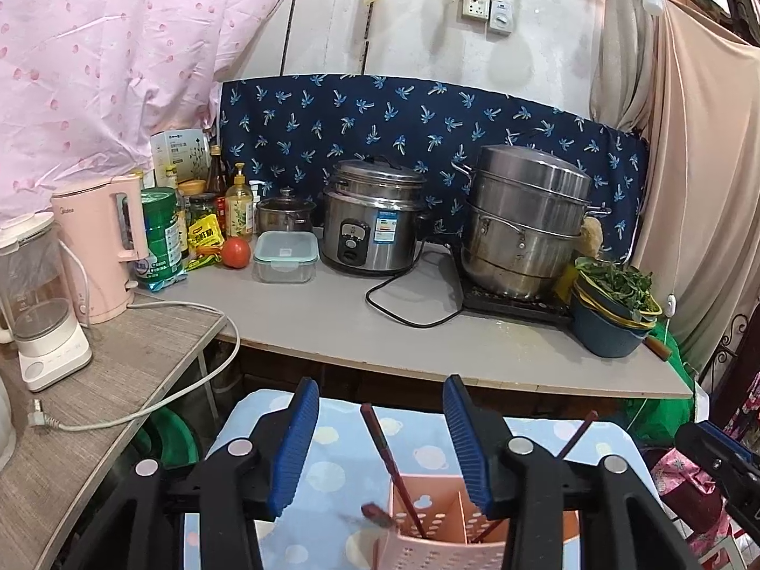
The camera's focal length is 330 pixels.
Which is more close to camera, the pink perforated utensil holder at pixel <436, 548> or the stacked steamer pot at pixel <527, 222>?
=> The pink perforated utensil holder.
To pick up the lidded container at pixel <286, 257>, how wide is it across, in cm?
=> Around 14.7 cm.
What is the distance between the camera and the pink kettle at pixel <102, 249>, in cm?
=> Around 41.5 cm.
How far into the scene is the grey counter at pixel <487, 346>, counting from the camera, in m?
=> Around 0.618 m.
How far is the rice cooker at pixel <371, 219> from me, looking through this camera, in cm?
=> Around 73.2 cm.
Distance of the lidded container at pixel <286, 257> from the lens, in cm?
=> Around 70.0 cm.
